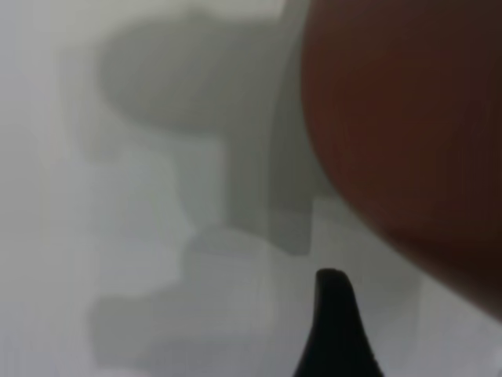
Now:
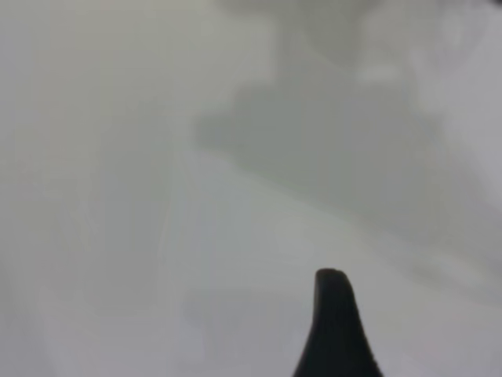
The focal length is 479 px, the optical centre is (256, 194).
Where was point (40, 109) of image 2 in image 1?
out of view
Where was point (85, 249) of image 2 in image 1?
out of view
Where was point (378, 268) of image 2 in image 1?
out of view
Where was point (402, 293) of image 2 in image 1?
out of view
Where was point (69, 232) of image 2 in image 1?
out of view
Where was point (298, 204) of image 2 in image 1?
hidden
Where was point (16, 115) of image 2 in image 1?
out of view
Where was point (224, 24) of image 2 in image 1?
out of view
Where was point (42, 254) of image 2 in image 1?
out of view
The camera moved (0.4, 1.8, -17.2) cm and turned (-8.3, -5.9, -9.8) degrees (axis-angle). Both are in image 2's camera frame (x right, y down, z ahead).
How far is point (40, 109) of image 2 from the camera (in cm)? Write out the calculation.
Same point in image 1: out of view, so can't triangulate
Estimated depth ~ 31.1 cm
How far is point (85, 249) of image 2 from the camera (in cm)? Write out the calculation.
Same point in image 1: out of view, so can't triangulate
Estimated depth ~ 35.5 cm
